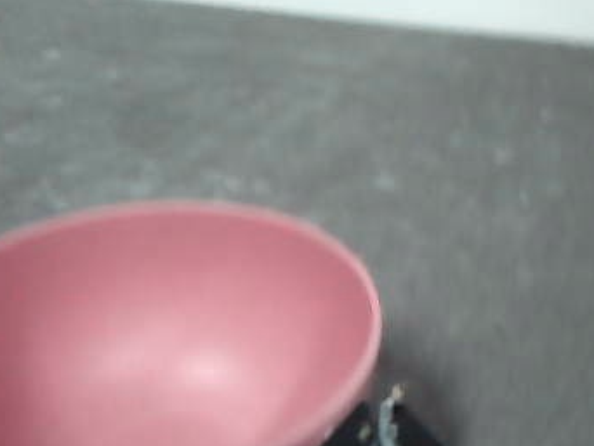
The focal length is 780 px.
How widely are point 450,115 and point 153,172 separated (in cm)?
21.7

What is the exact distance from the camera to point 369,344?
0.23 metres

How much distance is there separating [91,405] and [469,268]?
0.638 ft

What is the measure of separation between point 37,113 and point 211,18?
269mm

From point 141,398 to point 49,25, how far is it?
56.8cm

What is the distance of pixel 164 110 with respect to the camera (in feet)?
1.95

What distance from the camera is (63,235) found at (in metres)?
0.30

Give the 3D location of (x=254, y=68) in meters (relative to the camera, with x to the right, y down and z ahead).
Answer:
(-0.035, -0.128, 0.669)

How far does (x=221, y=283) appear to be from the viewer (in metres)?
0.31

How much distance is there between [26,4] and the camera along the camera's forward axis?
0.85 m

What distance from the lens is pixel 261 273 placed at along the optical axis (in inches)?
11.92

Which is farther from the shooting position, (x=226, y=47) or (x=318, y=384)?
(x=226, y=47)

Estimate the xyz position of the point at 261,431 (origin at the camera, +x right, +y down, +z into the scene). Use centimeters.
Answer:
(-1.3, 7.6, 28.6)

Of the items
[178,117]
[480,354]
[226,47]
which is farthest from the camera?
[226,47]

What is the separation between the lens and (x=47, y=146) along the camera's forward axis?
0.54m

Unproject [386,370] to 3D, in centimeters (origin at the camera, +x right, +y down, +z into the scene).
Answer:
(3.8, 6.3, 32.9)

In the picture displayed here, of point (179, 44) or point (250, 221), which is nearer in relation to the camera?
point (250, 221)

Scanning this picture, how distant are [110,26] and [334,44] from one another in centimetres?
21.6

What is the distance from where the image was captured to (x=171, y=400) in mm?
307

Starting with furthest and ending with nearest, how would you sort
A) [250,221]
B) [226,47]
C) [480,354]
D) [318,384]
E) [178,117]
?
[226,47], [178,117], [480,354], [250,221], [318,384]

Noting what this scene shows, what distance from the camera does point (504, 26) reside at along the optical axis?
2.474 ft

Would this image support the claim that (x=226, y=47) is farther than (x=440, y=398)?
Yes

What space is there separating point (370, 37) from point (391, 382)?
490 millimetres
